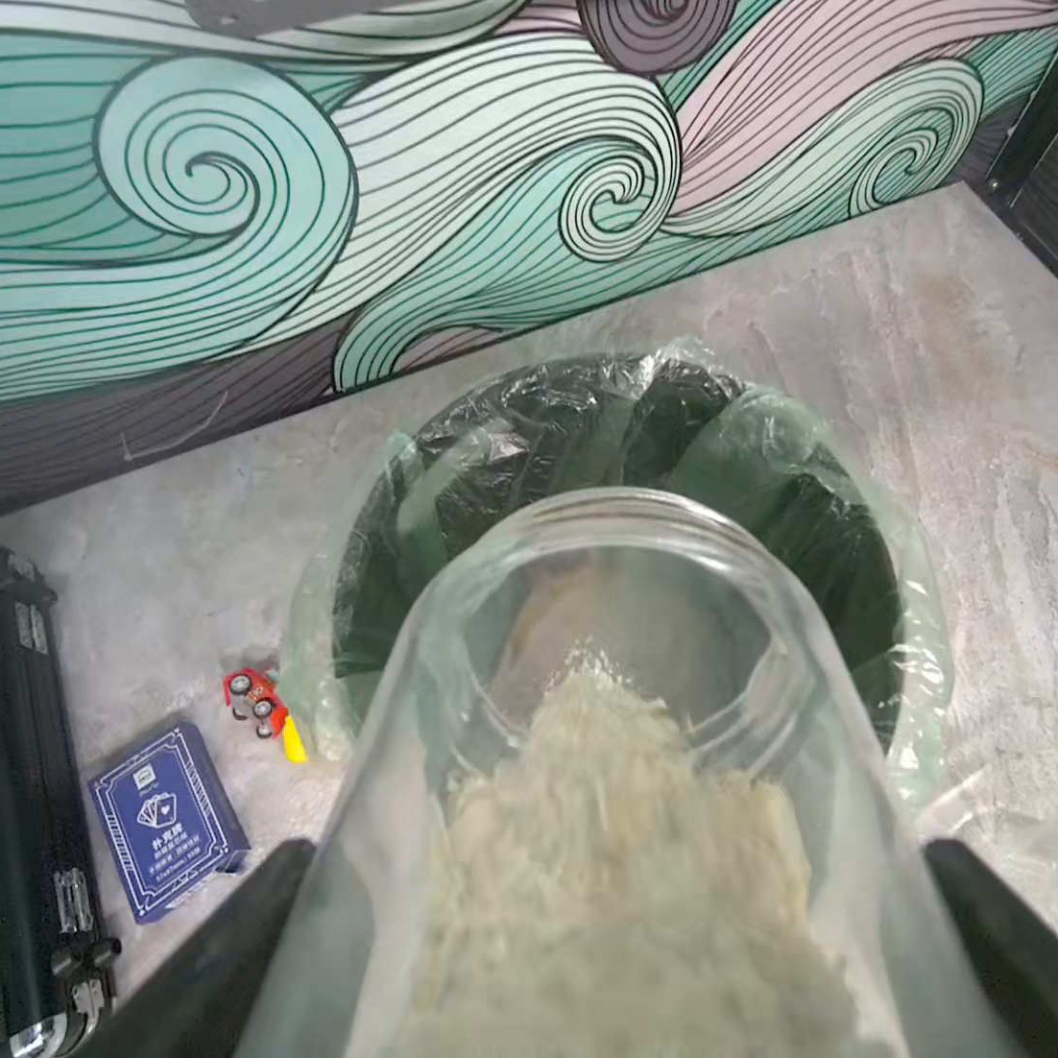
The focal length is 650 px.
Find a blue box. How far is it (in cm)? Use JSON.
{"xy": [167, 814], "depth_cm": 39.3}
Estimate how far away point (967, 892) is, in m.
0.082
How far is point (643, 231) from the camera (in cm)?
58.2
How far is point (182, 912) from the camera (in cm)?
38.6
